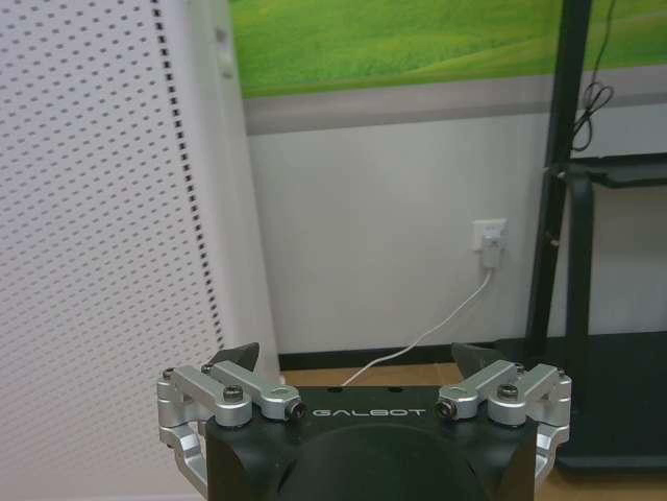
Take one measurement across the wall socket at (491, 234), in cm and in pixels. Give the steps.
Physical span ≈ 8.1 cm
Opposite edges: (473, 234), (505, 234)
Span in the image = 505 − 473 = 32 px
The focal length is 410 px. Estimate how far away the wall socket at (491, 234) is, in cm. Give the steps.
Depth = focal length × physical span / span in the image = 410 × 8.1 / 32 = 103.8 cm
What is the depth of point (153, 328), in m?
0.618
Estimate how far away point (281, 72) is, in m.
0.932
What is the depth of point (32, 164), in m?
0.521
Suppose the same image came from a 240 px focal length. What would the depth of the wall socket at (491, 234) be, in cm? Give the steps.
Depth = focal length × physical span / span in the image = 240 × 8.1 / 32 = 60.8 cm
